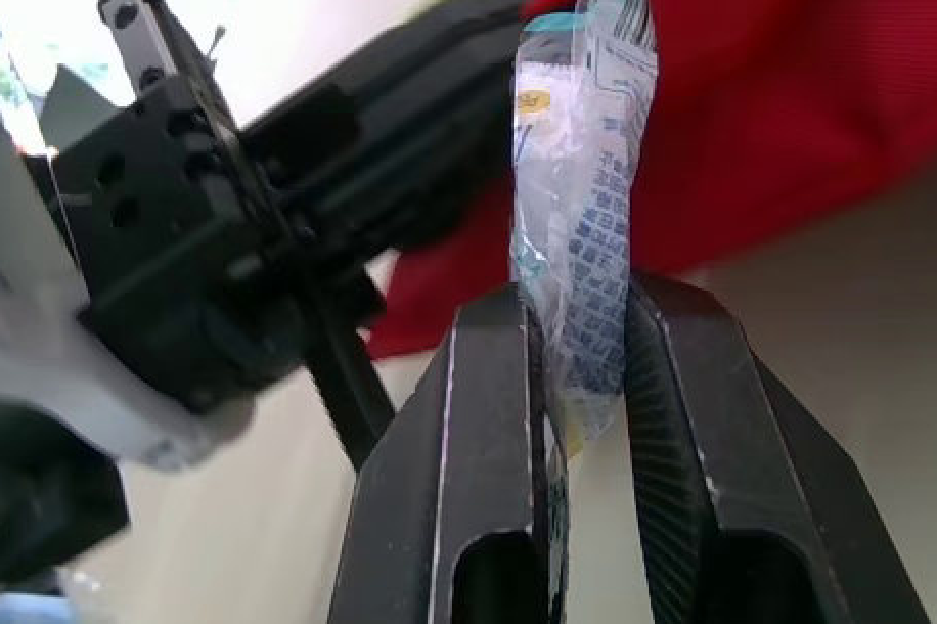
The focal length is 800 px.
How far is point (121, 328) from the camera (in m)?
0.132
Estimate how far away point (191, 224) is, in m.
0.131
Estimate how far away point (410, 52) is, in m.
0.144
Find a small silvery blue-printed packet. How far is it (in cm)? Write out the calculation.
Pixel: (588, 64)
Edge pixels: (513, 136), (640, 147)
Span in pixels = √((640 - 513)² + (147 - 136)²) = 127 px
Actual span ≈ 1.4 cm
Depth = focal length · actual span / span in pixels = 800 · 1.4 / 127 = 8.8 cm
